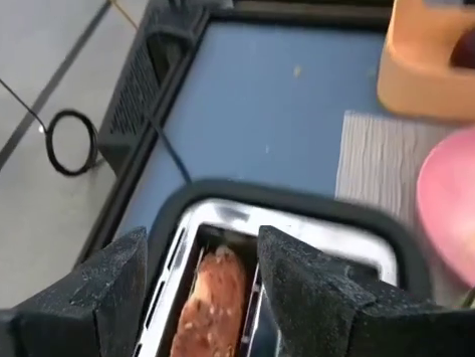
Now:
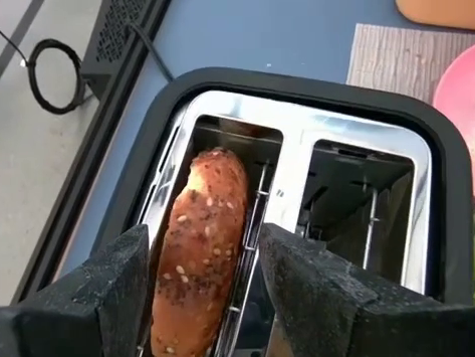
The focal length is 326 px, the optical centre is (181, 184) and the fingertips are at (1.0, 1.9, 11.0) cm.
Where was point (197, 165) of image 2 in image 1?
[203, 271]
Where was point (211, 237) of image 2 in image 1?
[212, 342]
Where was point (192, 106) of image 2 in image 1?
[196, 211]
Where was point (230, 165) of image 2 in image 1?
[231, 271]
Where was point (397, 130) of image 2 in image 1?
[367, 238]
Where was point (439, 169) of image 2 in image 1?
[404, 272]
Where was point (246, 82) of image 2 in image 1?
[243, 194]
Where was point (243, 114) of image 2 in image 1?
[239, 223]
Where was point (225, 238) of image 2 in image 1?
[224, 342]
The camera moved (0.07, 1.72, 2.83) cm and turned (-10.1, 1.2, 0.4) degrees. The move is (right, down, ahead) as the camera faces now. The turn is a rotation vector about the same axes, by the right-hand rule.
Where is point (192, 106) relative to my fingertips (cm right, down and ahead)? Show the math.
Same point in image 1: (196, 211)
Lens distortion: small
Without the rotation = (196, 211) rotated by (10.1, -1.2, -0.4) degrees = (189, 153)
Shift in y = 153 - 106 = 47 px
Pixels from centre = 153 - 184 = -31 px
Depth = (focal length * move down - pixels from centre * move ahead) / shift = (326 * 1.72 - (-31) * 2.83) / 47 = (560.72 - (-87.73)) / 47 = 648.45 / 47 = 13.8 cm
Right of the camera = (x - centre x) * depth / focal length = (192 - 181) * 13.8 / 326 = 0.5 cm
Down from the camera = (y - centre y) * depth / focal length = (106 - 184) * 13.8 / 326 = -3.3 cm
Offset = (right, down, depth) - fingertips = (0.5, -3.3, 13.8) - (1.0, 1.9, 11.0) = (-0.5, -5.2, 2.8) cm
Is that point where the fingertips would close? no
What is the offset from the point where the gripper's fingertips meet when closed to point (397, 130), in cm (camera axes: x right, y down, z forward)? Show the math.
Same point in image 1: (367, 238)
Lens distortion: small
Without the rotation = (367, 238) rotated by (10.1, -1.2, -0.4) degrees = (356, 179)
Shift in y = 179 - 130 = 49 px
Pixels from centre = 179 - 184 = -5 px
Depth = (focal length * move down - pixels from centre * move ahead) / shift = (326 * 1.72 - (-5) * 2.83) / 49 = (560.72 - (-14.15)) / 49 = 574.87 / 49 = 11.7 cm
Right of the camera = (x - centre x) * depth / focal length = (397 - 181) * 11.7 / 326 = 7.8 cm
Down from the camera = (y - centre y) * depth / focal length = (130 - 184) * 11.7 / 326 = -1.9 cm
Offset = (right, down, depth) - fingertips = (7.8, -1.9, 11.7) - (1.0, 1.9, 11.0) = (6.8, -3.8, 0.7) cm
Is that point where the fingertips would close? no
